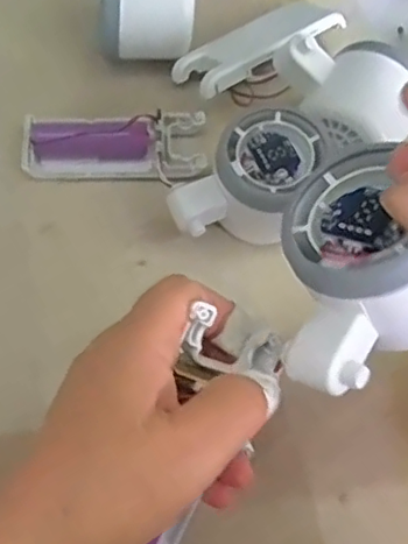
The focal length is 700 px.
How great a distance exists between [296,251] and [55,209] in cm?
18.6

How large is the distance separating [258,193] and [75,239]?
0.341 feet

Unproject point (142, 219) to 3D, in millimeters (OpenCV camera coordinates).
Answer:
(-36, -29, 398)

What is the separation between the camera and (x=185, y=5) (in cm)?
40.8

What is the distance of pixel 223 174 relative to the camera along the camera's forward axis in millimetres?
361

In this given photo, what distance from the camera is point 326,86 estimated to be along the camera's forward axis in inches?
15.32

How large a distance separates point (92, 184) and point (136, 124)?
1.66 inches

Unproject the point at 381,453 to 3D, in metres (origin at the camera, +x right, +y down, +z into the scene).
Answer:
(0.086, 0.090, 0.353)

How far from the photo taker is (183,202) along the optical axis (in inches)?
14.67

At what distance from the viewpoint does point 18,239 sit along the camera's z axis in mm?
380

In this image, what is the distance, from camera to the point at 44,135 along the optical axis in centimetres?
39.7

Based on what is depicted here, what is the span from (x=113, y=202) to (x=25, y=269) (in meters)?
0.07

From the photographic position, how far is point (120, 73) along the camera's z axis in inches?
17.24

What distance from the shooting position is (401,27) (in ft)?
1.57

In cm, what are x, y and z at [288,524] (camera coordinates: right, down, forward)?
(4.0, 12.1, 33.3)

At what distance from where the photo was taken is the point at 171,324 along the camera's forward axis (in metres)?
0.24
